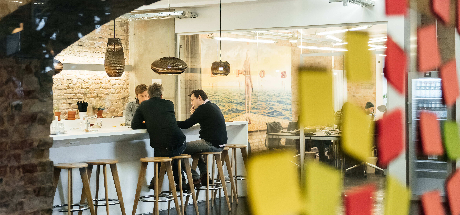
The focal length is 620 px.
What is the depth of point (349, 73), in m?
0.89
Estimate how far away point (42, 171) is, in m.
0.99
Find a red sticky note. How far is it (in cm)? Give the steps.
Position in the image: (395, 65)
Endpoints: (390, 37), (399, 93)
Apparent size = sqrt((399 - 390)**2 + (93 - 37)**2) = 57 px
Physical size ~ 8.3 cm
Distance = focal length * physical size / apparent size = 620 * 8.3 / 57 = 90.3 cm
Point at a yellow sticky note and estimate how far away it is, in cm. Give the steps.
Position in the image: (356, 132)
Endpoints: (352, 104), (360, 160)
Apparent size = sqrt((360 - 352)**2 + (160 - 104)**2) = 57 px
Physical size ~ 8.1 cm
Distance = focal length * physical size / apparent size = 620 * 8.1 / 57 = 88.1 cm
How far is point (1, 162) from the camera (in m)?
0.96
